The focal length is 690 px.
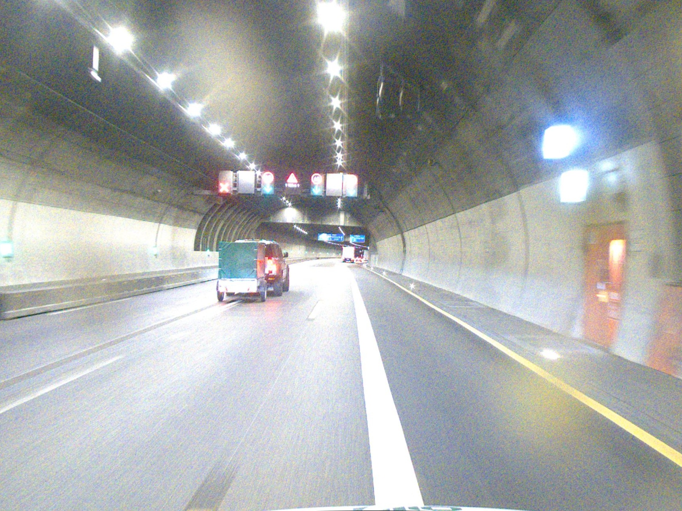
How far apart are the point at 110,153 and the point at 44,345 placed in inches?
839

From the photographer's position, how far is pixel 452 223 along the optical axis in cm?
2849

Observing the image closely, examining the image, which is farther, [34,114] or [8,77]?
[34,114]

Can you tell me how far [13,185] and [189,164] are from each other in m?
16.9

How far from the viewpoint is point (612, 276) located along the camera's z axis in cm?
1134

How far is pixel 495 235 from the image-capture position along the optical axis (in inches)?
813

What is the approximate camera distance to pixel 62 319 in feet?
50.6

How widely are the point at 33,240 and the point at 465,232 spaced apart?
1694 cm

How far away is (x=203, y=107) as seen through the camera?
104 ft

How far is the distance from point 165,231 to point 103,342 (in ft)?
122

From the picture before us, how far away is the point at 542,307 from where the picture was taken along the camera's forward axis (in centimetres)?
1505

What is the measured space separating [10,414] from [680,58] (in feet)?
26.2

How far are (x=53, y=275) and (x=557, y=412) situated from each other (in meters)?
26.4

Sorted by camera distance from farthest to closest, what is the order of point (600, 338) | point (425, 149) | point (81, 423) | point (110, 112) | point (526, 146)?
point (110, 112) → point (425, 149) → point (526, 146) → point (600, 338) → point (81, 423)

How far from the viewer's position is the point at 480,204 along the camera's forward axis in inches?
860

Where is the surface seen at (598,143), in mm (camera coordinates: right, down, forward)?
(4201, -1747, 11065)

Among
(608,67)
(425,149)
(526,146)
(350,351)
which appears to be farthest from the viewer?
(425,149)

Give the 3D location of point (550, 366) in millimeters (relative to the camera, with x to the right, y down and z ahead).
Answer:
(2831, 1429, 9195)

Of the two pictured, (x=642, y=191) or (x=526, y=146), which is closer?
(x=642, y=191)

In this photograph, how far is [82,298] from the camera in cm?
1856

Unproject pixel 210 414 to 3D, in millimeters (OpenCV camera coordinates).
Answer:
(-1216, 1416, 6485)

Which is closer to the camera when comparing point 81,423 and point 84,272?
point 81,423

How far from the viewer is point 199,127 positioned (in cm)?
3456
